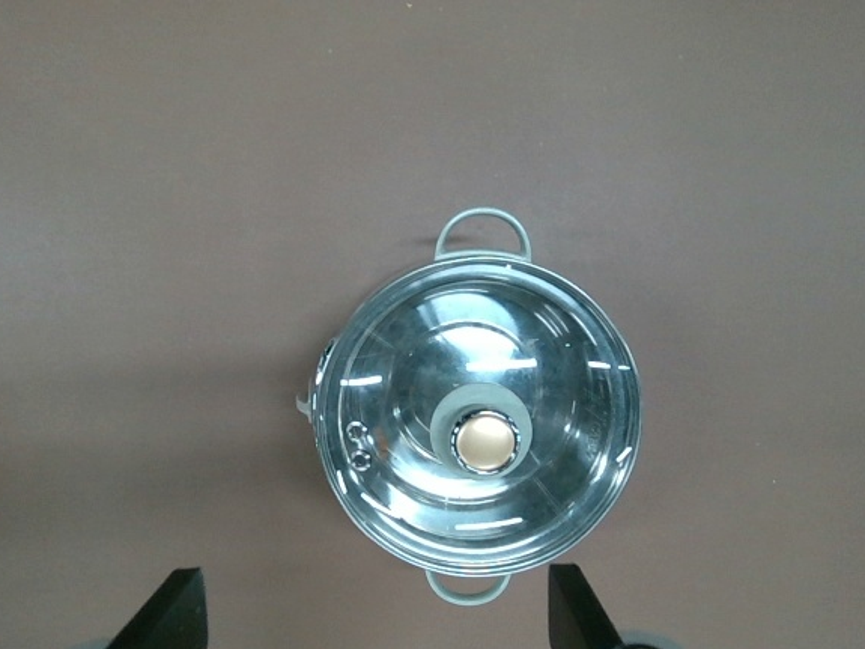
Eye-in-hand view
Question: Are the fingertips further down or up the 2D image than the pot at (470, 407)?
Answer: down

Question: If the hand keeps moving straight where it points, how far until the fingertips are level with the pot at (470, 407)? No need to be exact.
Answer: ~0.23 m

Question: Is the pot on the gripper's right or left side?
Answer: right

